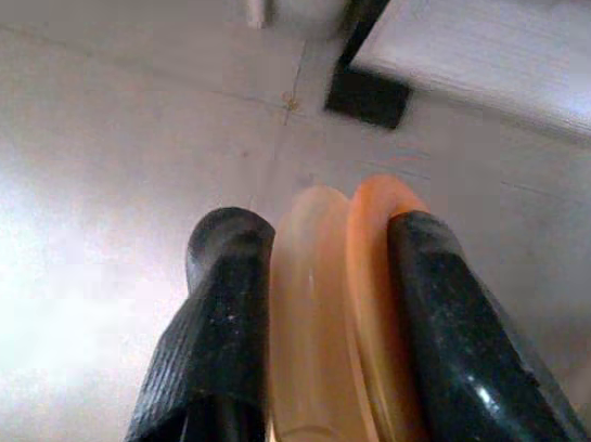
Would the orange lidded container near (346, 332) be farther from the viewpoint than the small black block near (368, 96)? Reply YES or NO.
NO
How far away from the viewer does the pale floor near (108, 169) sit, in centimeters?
63.6 cm
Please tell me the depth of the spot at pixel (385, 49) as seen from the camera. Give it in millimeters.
547 mm
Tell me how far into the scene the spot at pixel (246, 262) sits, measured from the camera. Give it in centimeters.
7.3 cm
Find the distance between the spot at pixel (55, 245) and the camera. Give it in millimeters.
651 mm
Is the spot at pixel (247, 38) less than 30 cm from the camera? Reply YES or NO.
NO
